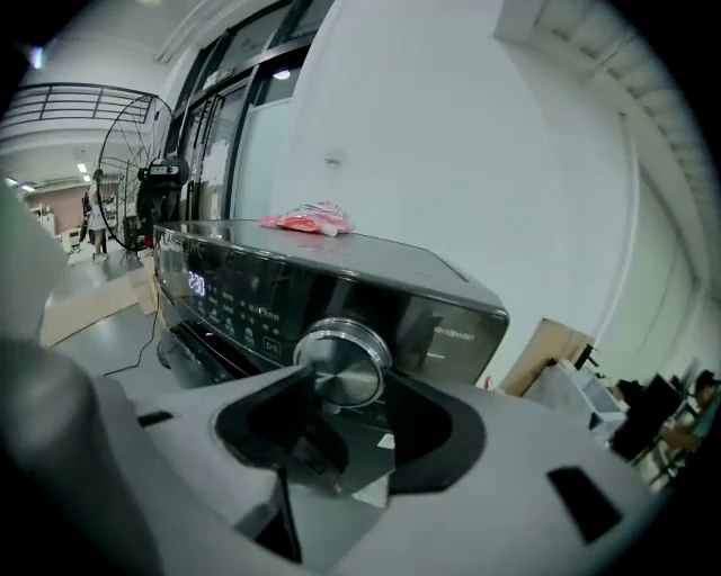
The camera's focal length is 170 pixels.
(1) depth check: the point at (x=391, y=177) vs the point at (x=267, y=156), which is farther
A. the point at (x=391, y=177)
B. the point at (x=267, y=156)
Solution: B.
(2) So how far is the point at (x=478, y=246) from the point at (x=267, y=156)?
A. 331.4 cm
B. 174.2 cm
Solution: B.
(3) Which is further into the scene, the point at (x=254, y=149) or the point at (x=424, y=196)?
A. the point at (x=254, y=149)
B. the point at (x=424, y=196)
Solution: A.
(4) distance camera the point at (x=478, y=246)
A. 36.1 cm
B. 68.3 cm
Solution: B.
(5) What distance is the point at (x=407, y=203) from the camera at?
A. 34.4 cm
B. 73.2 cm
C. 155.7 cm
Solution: B.
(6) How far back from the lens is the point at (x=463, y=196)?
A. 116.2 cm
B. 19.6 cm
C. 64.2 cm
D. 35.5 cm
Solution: C.
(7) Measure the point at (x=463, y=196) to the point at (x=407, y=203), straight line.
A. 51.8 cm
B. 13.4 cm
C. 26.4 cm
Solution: C.
